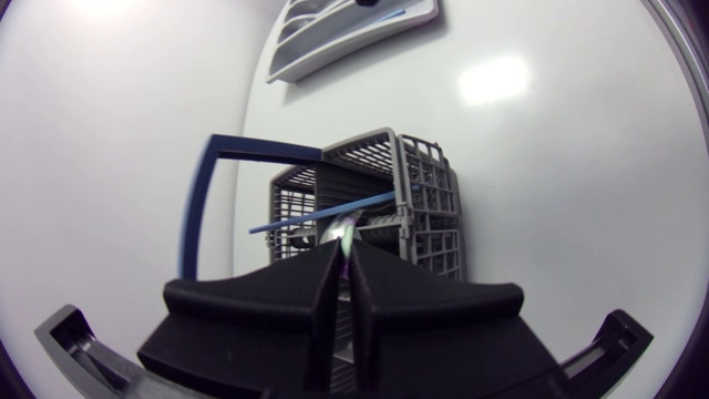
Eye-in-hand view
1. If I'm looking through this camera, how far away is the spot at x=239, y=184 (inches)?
around 24.1in
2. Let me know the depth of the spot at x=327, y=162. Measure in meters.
around 0.197m
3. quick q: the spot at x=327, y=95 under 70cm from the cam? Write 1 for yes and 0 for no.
1
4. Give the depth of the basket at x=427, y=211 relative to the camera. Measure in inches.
around 6.0in
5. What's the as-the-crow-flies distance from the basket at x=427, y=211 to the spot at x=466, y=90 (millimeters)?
around 161mm
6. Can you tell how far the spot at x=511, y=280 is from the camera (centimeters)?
around 17.4cm
